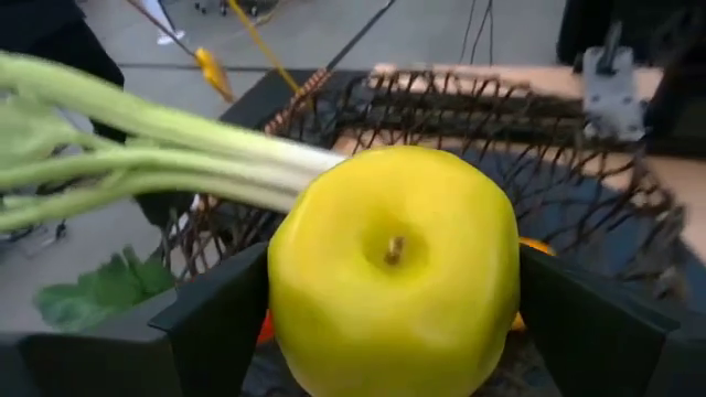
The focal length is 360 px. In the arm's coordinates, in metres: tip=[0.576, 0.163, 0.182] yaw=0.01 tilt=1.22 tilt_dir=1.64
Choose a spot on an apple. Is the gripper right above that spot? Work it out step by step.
Apple: at (394, 270)
Where the gripper would land: (389, 264)
Error right in the picture ≈ 0.002 m
Error up in the picture ≈ -0.020 m
Picture right, in the arm's axes = (cos(yaw), sin(yaw)) = (cos(0.01), sin(0.01)) = (1.000, 0.010)
Picture up, in the arm's axes = (-sin(yaw), cos(yaw)) = (-0.010, 1.000)
Move = error right * picture right + error up * picture up = 0.002 * (1.000, 0.010) + (-0.020) * (-0.010, 1.000) = (0.002, -0.020) m
Goal = tip + move = (0.576, 0.163) + (0.002, -0.020) = (0.578, 0.143) m
Length of the move = sqrt(0.002^2 + (-0.020)^2) = 0.02010 m
Lined up (within 0.02 m)? 0.02010 >= 0.02, so no
